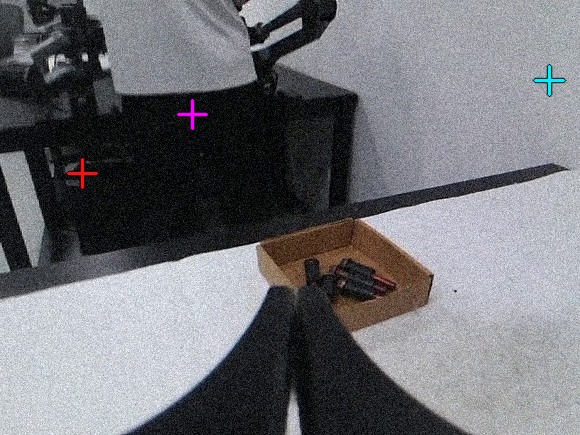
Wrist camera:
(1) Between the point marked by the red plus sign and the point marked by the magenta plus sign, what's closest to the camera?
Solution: The point marked by the magenta plus sign.
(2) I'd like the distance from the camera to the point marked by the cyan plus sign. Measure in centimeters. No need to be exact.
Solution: About 91 cm.
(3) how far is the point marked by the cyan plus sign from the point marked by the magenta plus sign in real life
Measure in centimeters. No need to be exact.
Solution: About 84 cm.
